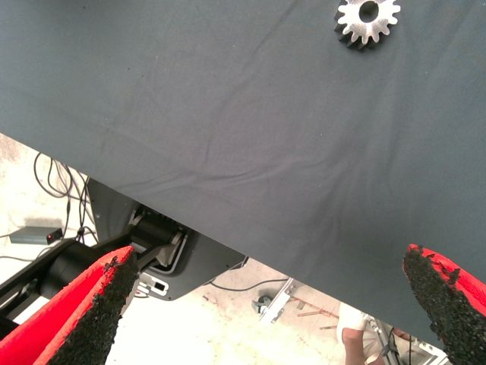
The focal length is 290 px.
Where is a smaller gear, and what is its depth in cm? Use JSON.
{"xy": [361, 19], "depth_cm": 25.8}
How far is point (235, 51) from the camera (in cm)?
29.9
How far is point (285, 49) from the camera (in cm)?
29.1
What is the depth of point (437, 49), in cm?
26.9
